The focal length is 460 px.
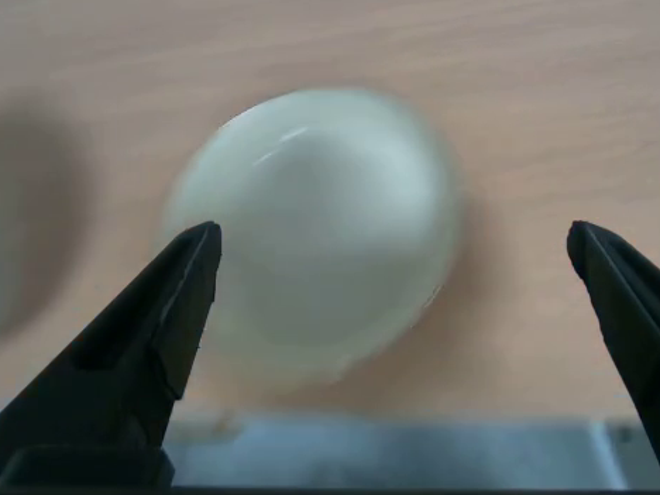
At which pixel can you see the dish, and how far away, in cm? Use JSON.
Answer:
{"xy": [316, 223], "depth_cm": 25.9}

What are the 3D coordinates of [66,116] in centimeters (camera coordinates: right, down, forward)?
(-19.8, -9.9, 36.0)

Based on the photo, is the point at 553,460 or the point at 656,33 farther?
the point at 656,33

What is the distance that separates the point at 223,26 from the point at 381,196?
0.631ft

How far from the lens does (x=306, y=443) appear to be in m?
0.21

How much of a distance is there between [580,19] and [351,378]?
26.2 centimetres

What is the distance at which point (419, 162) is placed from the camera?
0.820 feet

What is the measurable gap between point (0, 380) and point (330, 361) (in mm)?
193

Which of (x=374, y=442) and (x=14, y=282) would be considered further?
(x=14, y=282)

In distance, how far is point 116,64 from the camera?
1.186 feet

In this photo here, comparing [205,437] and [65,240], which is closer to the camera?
[205,437]

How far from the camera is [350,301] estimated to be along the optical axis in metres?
0.23

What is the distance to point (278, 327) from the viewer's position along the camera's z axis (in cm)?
23.7

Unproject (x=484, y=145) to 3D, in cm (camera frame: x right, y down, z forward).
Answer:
(8.7, -5.7, 25.3)

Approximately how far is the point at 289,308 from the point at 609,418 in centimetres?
15.2

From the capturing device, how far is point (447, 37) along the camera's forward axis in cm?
30.2

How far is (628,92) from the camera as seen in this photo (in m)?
0.24

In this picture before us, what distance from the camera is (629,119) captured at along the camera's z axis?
235 mm
